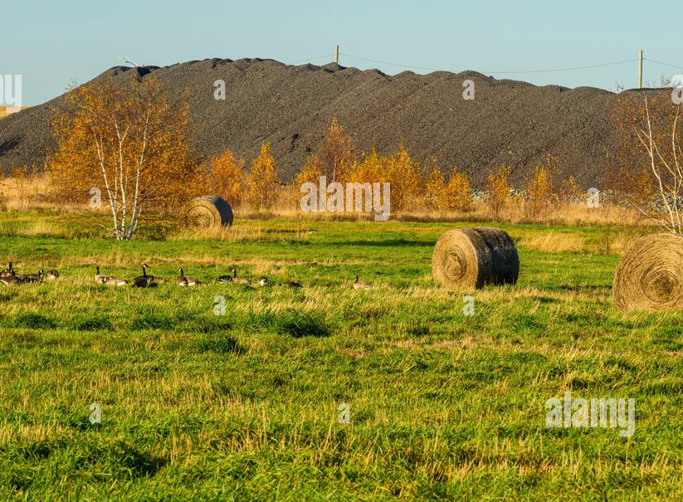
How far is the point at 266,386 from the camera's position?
37.7 feet

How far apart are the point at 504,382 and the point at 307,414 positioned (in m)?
3.00

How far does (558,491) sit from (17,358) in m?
7.92

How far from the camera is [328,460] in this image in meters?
8.34

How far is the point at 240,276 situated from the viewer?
24.2 m

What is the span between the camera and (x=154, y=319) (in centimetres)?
1626

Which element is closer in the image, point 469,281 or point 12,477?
point 12,477

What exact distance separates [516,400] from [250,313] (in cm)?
729

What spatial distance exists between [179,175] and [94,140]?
3825mm

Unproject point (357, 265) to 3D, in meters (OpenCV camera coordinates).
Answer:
(0.46, 0.41, 28.60)

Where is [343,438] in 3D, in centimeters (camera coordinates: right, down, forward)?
(2, 173, 901)

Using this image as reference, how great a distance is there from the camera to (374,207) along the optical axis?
64.4 metres

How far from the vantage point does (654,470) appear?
8071 millimetres

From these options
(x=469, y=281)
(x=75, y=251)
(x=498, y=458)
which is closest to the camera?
(x=498, y=458)

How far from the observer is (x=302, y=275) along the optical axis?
984 inches

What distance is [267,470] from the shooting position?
8.02 meters

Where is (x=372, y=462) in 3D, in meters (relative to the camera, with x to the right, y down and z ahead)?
(0.26, 1.79, 8.28)

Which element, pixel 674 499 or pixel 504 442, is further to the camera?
pixel 504 442

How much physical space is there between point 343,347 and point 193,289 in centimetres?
741

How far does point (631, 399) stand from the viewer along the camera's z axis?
10.5 m

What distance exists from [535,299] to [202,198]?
26202 mm

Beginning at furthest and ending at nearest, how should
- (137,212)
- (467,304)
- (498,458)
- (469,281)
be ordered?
(137,212) > (469,281) > (467,304) > (498,458)

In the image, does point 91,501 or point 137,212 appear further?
point 137,212
